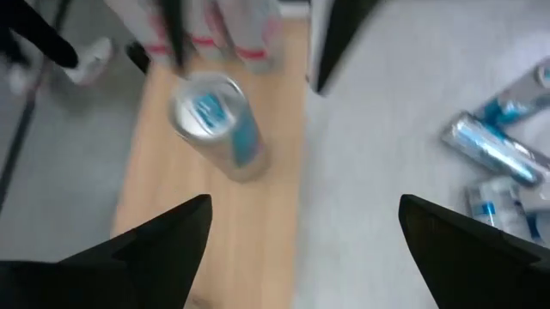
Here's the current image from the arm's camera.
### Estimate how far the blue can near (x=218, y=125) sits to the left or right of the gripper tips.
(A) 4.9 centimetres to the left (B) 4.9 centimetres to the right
(A)

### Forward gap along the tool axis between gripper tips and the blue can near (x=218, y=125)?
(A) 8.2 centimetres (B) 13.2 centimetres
(A)

